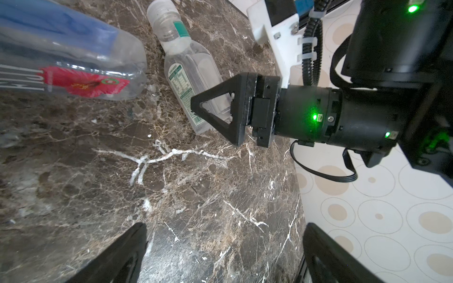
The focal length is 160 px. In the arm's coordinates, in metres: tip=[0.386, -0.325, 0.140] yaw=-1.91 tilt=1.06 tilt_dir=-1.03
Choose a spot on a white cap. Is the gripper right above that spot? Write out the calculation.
White cap: at (154, 13)
Spot straight below the gripper: (136, 213)
Offset right in the picture ≈ -0.022 m (measured parallel to the ground, though from here the point appears right of the landing spot)
Offset up in the picture ≈ 0.216 m
Picture right, in the arm's axes = (cos(yaw), sin(yaw)) = (cos(-1.91), sin(-1.91)) = (-0.333, -0.943)
Picture up, in the arm's axes = (-sin(yaw), cos(yaw)) = (0.943, -0.333)
Move = offset right * picture right + offset up * picture up = -0.022 * (-0.333, -0.943) + 0.216 * (0.943, -0.333) = (0.211, -0.051) m
Goal = tip + move = (0.386, -0.325) + (0.211, -0.051) = (0.597, -0.376) m
Distance to move = sqrt(0.211^2 + (-0.051)^2) = 0.217 m
Lined up (within 0.02 m)? 0.217 >= 0.02, so no
